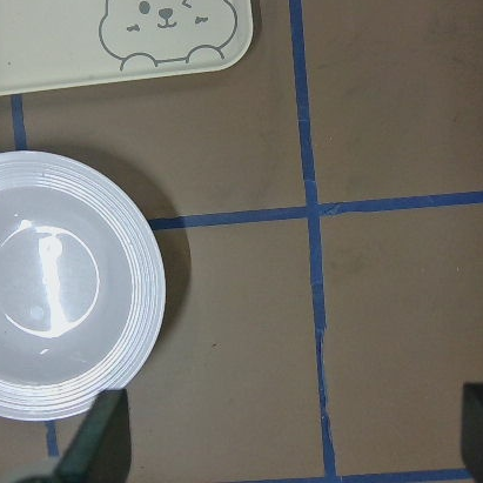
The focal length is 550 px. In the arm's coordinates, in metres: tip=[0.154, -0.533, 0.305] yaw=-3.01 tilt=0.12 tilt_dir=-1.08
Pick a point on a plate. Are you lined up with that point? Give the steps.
Plate: at (28, 284)
Where the gripper would land: (282, 266)
Gap right in the image ≈ -0.222 m
Gap up in the image ≈ -0.012 m
Image right, in the arm's axes = (cos(yaw), sin(yaw)) = (cos(-3.01), sin(-3.01)) = (-0.991, -0.131)
Image up, in the arm's axes = (-sin(yaw), cos(yaw)) = (0.131, -0.991)
Move = gap right * image right + gap up * image up = -0.222 * (-0.991, -0.131) + (-0.012) * (0.131, -0.991) = (0.218, 0.041) m
Target = tip + move = (0.154, -0.533) + (0.218, 0.041) = (0.372, -0.492) m
Length of the move = sqrt(0.218^2 + 0.041^2) = 0.222 m
Lined up (within 0.02 m)? 0.222 >= 0.02, so no
